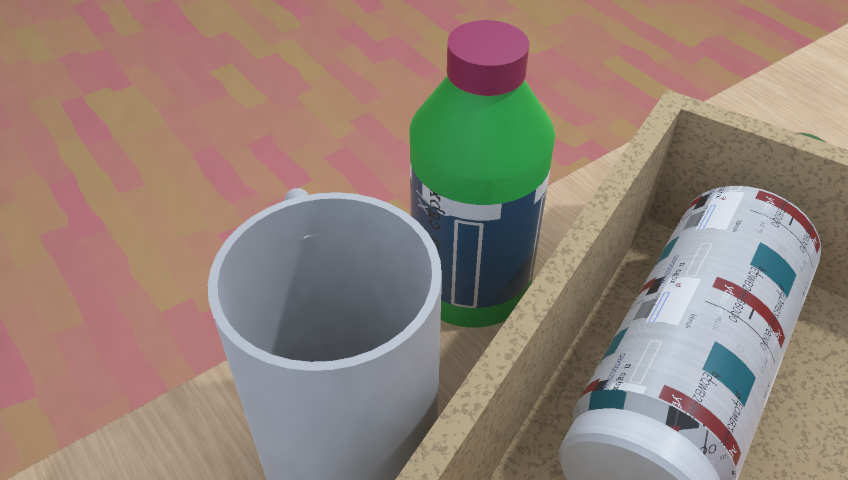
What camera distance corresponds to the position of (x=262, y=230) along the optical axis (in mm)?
264

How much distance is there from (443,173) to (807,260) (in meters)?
0.16

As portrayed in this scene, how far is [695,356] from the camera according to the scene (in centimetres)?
27.4

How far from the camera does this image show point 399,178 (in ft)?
4.36

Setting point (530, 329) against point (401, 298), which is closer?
point (530, 329)

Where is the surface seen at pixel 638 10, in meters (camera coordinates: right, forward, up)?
(0.473, 1.703, 0.506)

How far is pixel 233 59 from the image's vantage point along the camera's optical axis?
157.2 centimetres

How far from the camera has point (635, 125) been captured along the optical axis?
142.9 centimetres

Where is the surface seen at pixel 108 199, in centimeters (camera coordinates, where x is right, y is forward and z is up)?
(-52.8, 129.3, 6.8)

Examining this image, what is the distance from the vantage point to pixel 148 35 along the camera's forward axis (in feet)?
5.36

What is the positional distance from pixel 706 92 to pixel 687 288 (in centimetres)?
131.6

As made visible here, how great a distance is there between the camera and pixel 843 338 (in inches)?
13.94

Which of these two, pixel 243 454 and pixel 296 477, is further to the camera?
pixel 243 454

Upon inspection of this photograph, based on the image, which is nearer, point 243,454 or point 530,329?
point 530,329

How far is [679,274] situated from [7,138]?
4.605 ft

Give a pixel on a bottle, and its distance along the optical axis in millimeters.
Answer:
(482, 173), 292 millimeters

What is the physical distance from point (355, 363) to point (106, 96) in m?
1.43

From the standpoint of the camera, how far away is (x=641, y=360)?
0.911ft
